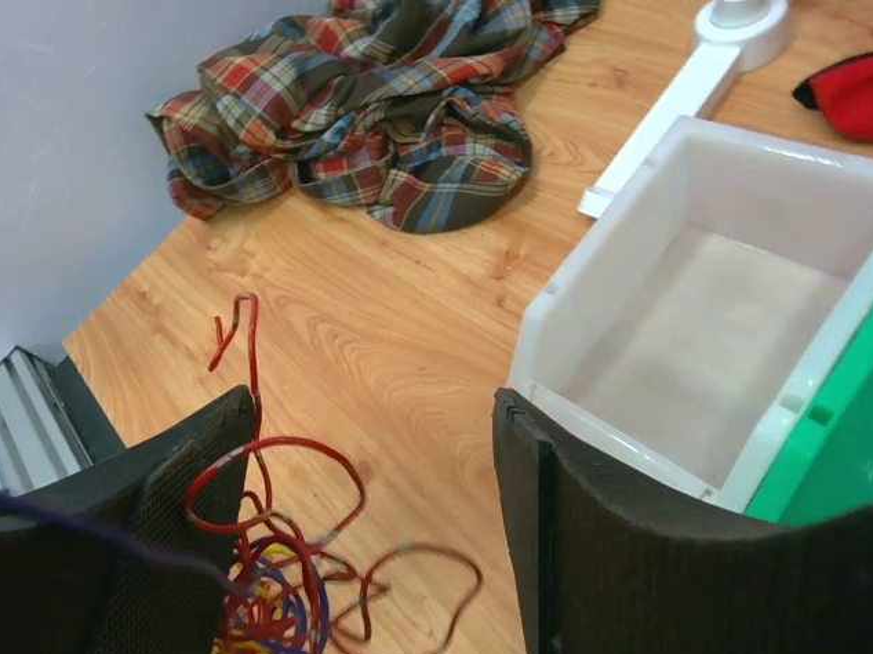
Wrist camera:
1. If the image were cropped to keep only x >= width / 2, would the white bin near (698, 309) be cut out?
no
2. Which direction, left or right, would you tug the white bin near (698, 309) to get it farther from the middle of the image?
right
